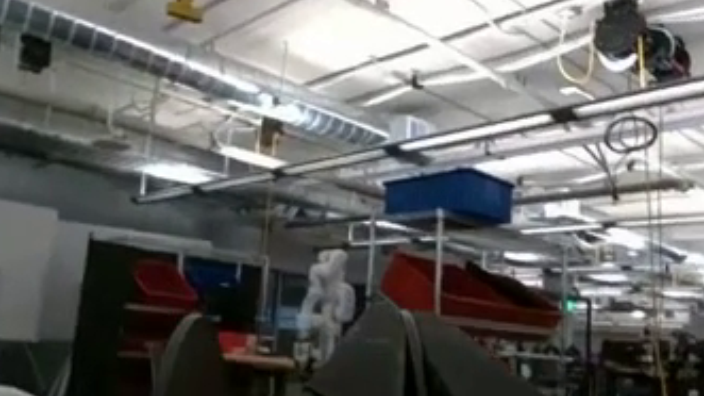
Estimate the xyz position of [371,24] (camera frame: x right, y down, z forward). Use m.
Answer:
(0.115, -1.042, 4.176)

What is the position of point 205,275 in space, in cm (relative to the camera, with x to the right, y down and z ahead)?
(-106.1, 56.3, 493.9)

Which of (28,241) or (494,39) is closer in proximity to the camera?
(494,39)

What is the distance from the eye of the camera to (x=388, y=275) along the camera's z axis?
10.971 feet

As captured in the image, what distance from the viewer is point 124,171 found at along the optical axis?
5.448 metres

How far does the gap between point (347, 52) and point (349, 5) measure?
540mm

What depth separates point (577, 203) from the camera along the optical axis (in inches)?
209.60

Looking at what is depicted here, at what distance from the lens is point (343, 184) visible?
18.351 ft

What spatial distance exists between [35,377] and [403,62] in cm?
324.0

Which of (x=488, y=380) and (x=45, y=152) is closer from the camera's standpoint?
(x=488, y=380)

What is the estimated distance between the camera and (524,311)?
11.418 ft

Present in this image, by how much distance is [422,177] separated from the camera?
337.3cm

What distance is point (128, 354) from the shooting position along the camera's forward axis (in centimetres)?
439.0

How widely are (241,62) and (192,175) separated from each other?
1.272 m

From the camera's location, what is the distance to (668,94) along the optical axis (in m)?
3.444

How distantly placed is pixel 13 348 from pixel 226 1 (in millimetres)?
2640

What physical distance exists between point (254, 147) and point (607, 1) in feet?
9.037

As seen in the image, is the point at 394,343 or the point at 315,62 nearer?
the point at 394,343

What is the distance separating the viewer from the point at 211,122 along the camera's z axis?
5212mm

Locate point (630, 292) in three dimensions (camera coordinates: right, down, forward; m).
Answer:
(2.157, 0.736, 5.318)

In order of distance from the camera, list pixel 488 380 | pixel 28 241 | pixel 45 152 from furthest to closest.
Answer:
pixel 45 152
pixel 28 241
pixel 488 380

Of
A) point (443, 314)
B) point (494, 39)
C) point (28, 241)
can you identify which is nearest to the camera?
point (443, 314)

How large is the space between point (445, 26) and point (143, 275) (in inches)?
101.02
